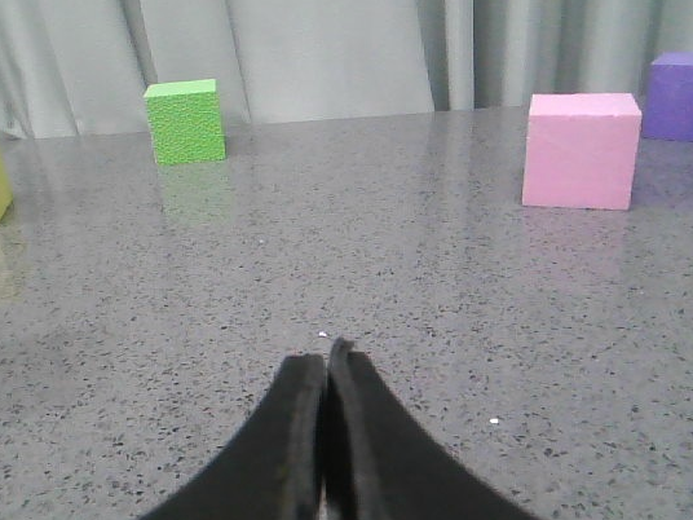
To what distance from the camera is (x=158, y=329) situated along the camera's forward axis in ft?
0.986

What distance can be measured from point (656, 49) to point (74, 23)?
23.76 inches

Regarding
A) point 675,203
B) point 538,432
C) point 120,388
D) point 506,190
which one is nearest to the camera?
point 538,432

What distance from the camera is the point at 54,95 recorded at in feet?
2.164

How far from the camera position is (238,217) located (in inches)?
16.83

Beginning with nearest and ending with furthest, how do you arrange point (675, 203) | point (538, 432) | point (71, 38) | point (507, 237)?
1. point (538, 432)
2. point (507, 237)
3. point (675, 203)
4. point (71, 38)

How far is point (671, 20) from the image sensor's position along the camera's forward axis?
0.675 meters

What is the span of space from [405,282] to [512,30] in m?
0.438

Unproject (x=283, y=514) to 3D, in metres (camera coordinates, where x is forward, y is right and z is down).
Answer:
(0.067, -0.007, 0.027)

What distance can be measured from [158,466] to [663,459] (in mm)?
167

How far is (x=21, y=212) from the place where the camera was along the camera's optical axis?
1.513 ft

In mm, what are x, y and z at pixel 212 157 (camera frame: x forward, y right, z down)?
(554, -118, -91)

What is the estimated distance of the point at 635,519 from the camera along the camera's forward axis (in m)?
0.190

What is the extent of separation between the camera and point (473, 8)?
66.4 cm

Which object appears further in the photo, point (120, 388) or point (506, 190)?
point (506, 190)

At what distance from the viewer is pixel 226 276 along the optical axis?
348mm

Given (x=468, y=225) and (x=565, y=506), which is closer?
(x=565, y=506)

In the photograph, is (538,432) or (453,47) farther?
(453,47)

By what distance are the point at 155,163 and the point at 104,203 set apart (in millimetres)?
98

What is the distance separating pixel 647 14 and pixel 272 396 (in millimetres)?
699

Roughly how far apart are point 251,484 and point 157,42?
2.053ft

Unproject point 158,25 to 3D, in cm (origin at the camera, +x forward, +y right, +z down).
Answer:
(61.5, -18.4, -23.0)

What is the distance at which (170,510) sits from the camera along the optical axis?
0.222 feet
